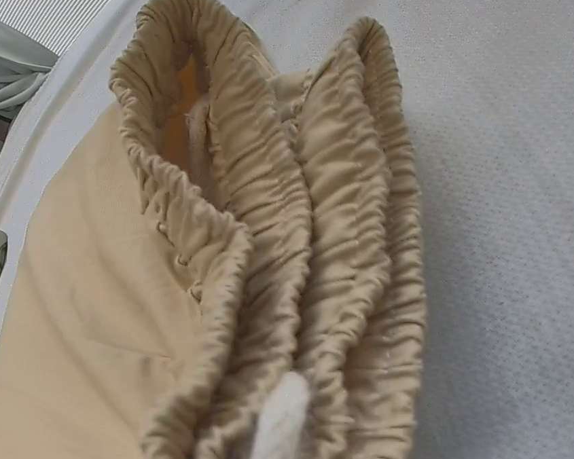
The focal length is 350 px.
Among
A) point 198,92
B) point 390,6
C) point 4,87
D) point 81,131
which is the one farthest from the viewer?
point 4,87

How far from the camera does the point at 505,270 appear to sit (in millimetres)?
75

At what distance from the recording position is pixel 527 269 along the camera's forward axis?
72mm

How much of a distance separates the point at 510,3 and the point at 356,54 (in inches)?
2.66

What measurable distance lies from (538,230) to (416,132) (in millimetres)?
46

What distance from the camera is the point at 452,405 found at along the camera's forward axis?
0.07 metres

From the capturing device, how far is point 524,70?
0.09 m

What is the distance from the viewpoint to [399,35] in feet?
0.41

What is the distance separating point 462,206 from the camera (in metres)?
0.09

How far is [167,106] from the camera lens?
89 mm

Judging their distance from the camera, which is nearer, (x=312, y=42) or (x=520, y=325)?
(x=520, y=325)

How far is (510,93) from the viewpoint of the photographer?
9.0cm

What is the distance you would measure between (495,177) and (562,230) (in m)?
0.02

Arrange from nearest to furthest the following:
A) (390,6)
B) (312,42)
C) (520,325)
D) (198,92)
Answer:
(520,325) < (198,92) < (390,6) < (312,42)

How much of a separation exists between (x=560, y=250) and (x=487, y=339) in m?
0.03

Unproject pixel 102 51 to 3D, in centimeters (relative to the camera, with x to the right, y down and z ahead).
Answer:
(-26.8, -27.4, 46.1)

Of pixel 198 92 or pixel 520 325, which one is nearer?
pixel 520 325

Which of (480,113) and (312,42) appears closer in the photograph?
(480,113)

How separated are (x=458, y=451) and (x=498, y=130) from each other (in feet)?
0.26

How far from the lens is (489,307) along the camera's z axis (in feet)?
0.24

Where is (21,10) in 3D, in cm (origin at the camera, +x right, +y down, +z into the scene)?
(-86.7, -77.6, 89.9)

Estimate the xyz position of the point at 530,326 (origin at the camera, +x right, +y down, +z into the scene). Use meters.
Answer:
(0.053, 0.020, 0.067)

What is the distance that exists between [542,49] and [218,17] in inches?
3.68
